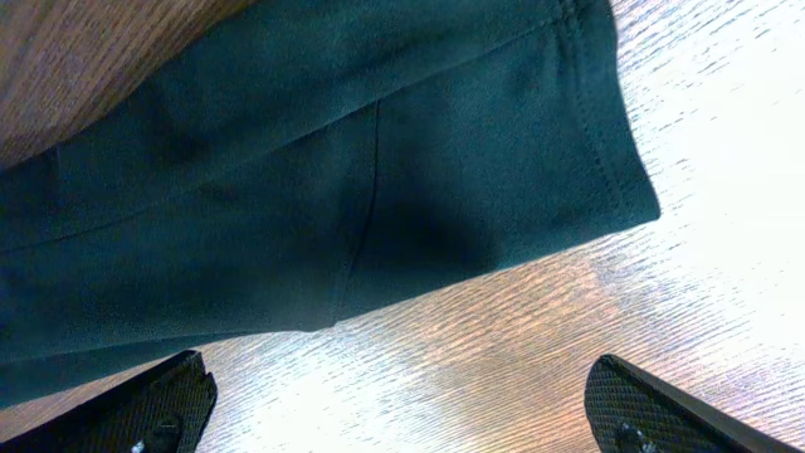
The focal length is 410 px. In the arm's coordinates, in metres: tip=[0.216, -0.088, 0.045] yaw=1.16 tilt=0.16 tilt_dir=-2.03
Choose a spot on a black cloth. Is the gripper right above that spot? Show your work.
Black cloth: at (372, 149)
Going straight down, the gripper lands at: (424, 263)
Gap right in the image ≈ -0.018 m
Gap up in the image ≈ 0.040 m
Image right, in the arm's axes = (cos(yaw), sin(yaw)) = (cos(1.16), sin(1.16)) = (0.399, 0.917)
Image up, in the arm's axes = (-sin(yaw), cos(yaw)) = (-0.917, 0.399)
Move = gap right × image right + gap up × image up = -0.018 × (0.399, 0.917) + 0.040 × (-0.917, 0.399) = (-0.044, -0.001) m
New position = tip + move = (0.216, -0.088) + (-0.044, -0.001) = (0.172, -0.089) m
Distance to move = √((-0.044)² + (-0.001)²) = 0.044 m
Lined up (within 0.02 m)? 0.044 ≥ 0.02, so no
